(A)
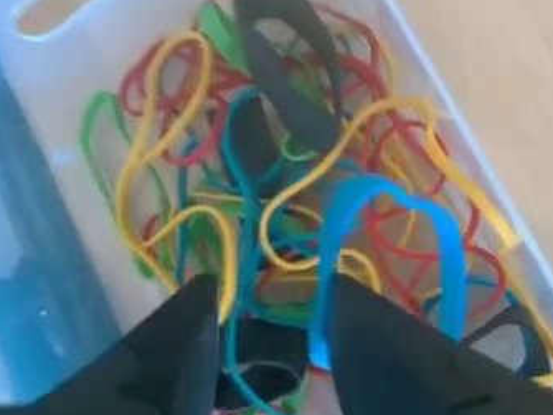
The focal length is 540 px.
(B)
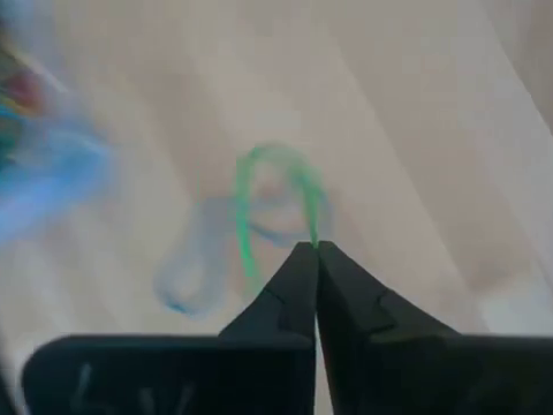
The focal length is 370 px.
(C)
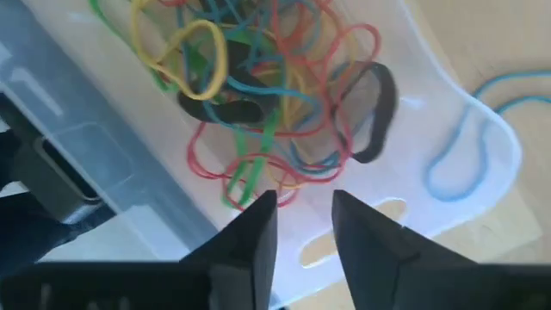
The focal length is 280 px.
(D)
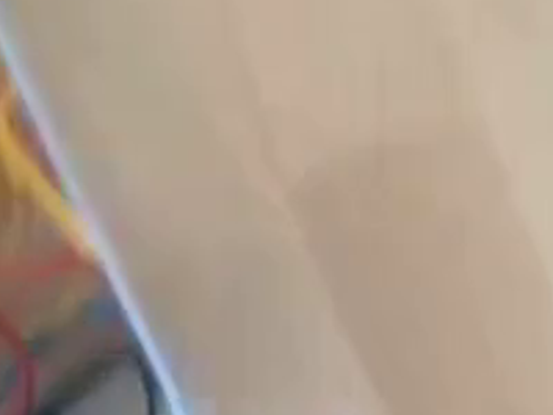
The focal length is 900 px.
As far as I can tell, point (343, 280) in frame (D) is two hundred thirteen millimetres from the camera.
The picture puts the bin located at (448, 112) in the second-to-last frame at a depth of one hundred sixty-four millimetres.
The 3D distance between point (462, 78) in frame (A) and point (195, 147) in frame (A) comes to ninety-two millimetres.
